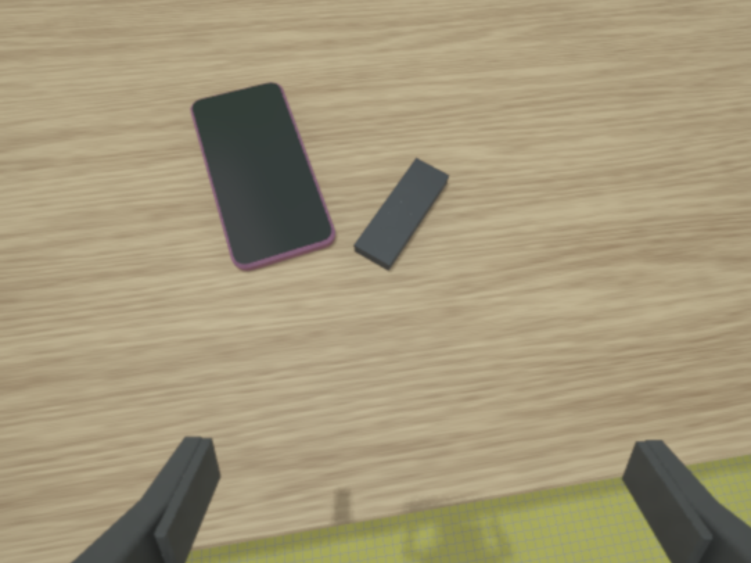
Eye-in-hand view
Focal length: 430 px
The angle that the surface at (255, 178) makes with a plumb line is 90 degrees.
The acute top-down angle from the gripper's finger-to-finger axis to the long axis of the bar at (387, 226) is 59 degrees.
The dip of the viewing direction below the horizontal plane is 68 degrees.
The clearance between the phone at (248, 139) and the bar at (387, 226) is 15 mm.
